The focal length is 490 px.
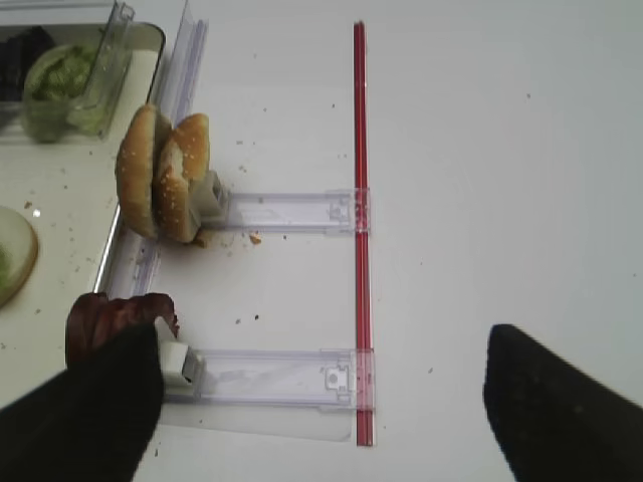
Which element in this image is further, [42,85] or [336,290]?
[42,85]

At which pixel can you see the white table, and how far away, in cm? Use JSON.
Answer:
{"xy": [502, 151], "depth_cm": 42.2}

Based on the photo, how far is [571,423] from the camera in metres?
0.082

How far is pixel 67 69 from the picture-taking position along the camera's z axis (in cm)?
44.6

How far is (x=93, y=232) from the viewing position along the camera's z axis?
389mm

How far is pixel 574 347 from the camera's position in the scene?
0.334 metres

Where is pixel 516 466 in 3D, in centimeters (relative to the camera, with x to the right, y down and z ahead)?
(4.0, 5.0, 10.3)

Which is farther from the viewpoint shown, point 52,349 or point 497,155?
point 497,155

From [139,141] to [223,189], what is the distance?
89 millimetres

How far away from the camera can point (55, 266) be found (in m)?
0.374

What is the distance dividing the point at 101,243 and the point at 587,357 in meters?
0.360

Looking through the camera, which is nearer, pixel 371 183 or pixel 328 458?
pixel 328 458

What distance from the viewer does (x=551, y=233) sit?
37.9 centimetres

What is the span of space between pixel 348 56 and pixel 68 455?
461 millimetres

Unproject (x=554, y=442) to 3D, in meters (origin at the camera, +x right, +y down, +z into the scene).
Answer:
(0.041, 0.039, 0.088)

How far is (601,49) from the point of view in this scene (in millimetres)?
482

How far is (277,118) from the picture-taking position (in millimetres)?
448

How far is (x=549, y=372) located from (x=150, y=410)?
0.085m
